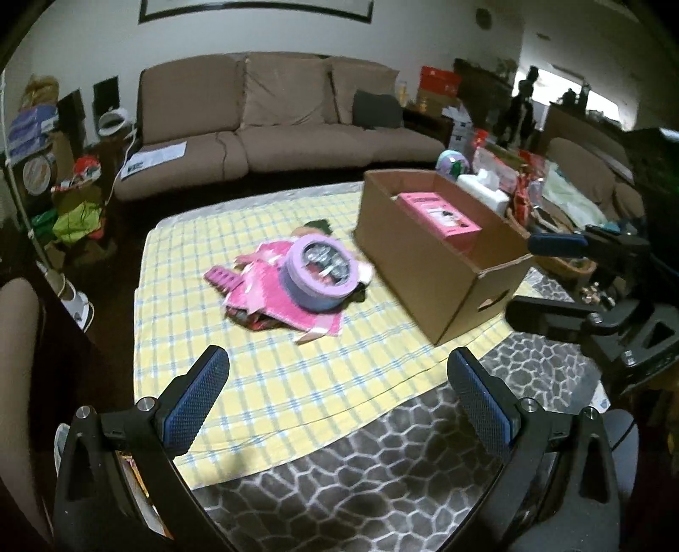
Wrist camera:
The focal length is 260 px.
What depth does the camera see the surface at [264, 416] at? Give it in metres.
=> 0.267 metres
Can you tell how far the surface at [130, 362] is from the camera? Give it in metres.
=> 0.638 metres
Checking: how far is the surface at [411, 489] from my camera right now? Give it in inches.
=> 8.4 inches
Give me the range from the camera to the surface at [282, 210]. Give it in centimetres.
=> 58.7 centimetres
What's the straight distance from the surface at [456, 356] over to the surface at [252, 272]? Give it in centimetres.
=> 33.7 centimetres
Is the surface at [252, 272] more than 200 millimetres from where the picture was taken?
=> Yes
